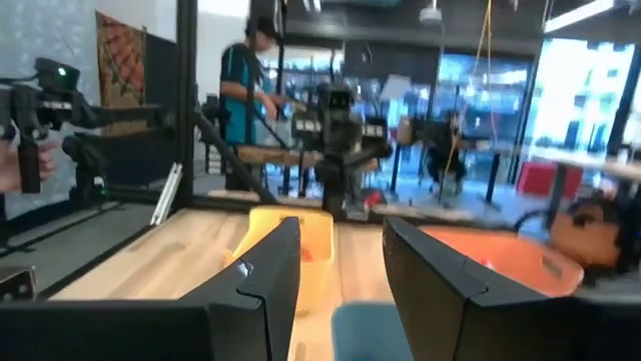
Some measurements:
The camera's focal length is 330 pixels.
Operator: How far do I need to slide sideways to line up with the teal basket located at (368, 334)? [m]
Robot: right 0.037
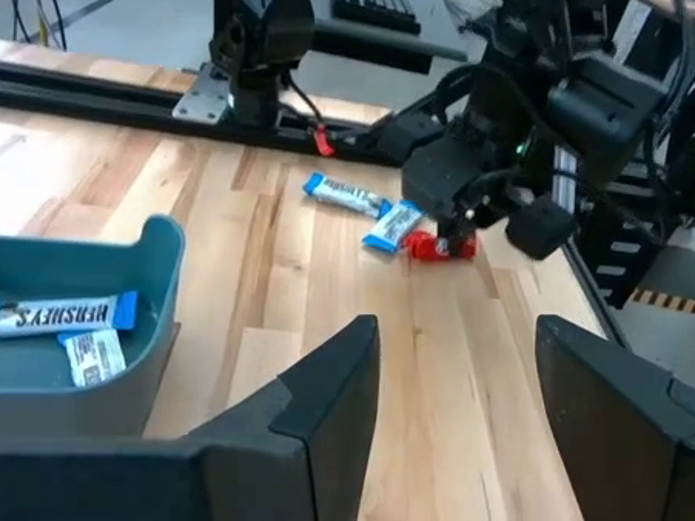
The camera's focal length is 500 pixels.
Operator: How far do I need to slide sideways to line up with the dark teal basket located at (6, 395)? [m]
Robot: left 0.189
